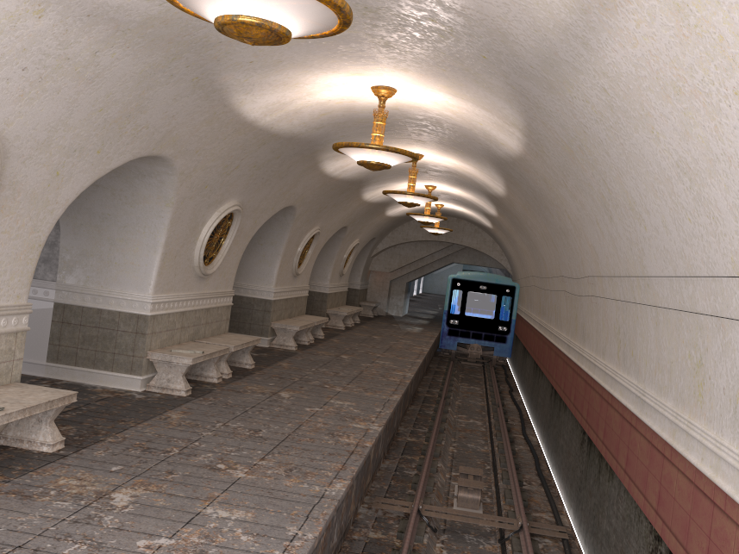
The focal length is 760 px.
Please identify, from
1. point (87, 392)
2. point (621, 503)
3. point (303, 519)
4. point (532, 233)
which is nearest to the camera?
point (303, 519)

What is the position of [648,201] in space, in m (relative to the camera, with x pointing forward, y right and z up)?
(5.33, 1.97, 0.54)

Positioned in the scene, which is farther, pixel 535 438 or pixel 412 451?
pixel 535 438

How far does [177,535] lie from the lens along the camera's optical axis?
5270mm

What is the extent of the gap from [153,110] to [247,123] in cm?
192

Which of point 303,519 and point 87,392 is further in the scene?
point 87,392

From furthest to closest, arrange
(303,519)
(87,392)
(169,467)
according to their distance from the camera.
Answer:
(87,392) → (169,467) → (303,519)

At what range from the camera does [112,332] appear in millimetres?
9909

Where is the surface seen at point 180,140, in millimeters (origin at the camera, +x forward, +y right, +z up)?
(8328, -2043, 1486)

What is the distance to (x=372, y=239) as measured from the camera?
26.7 metres

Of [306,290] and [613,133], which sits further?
[306,290]

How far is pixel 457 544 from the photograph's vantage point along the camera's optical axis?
29.5ft

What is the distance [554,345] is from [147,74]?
8.84m

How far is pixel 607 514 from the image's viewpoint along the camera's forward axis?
789 cm

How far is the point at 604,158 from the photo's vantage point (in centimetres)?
588

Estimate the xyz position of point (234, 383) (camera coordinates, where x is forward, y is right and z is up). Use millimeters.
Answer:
(11194, -1958, -1547)

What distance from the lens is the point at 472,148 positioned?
36.4ft

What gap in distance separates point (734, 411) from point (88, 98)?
5.35 metres

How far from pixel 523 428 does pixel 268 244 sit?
639 cm

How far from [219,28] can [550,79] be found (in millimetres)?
2654

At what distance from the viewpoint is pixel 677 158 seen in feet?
14.1

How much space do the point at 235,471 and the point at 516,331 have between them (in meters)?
18.2

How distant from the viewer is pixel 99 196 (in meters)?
9.57
